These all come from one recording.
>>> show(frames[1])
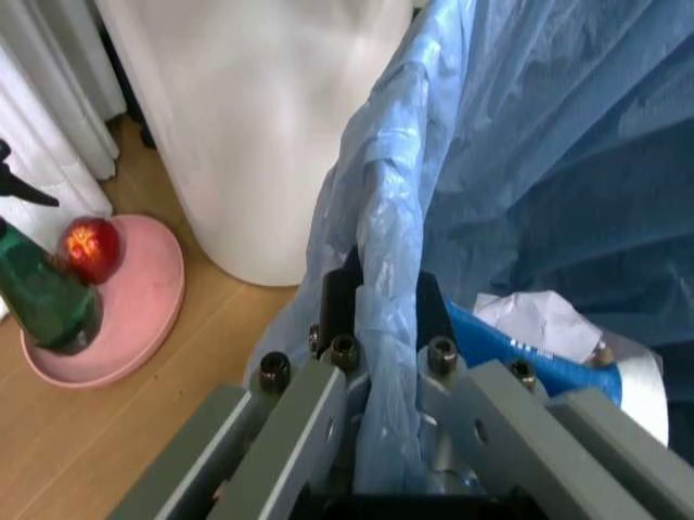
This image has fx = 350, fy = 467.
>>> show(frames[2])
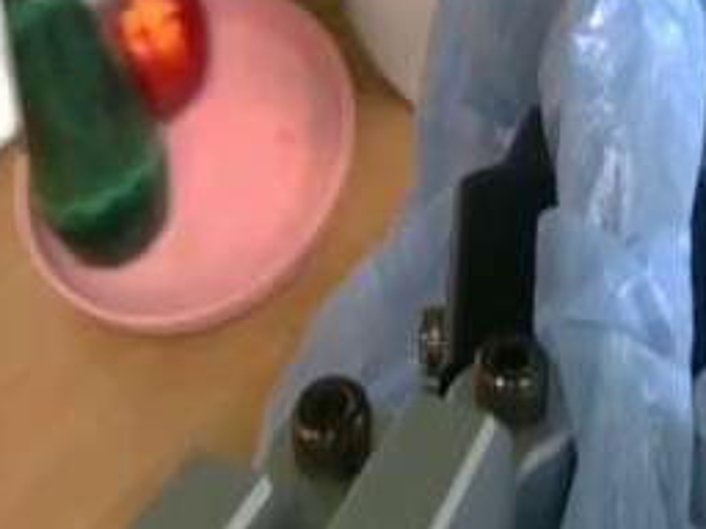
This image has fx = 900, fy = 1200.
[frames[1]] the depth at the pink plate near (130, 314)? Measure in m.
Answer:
Roughly 0.505m from the viewpoint.
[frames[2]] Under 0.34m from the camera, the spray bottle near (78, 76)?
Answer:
No
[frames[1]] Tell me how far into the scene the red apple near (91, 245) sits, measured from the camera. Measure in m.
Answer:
Close to 0.480m.
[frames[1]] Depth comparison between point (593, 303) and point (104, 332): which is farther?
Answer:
That's point (104, 332).
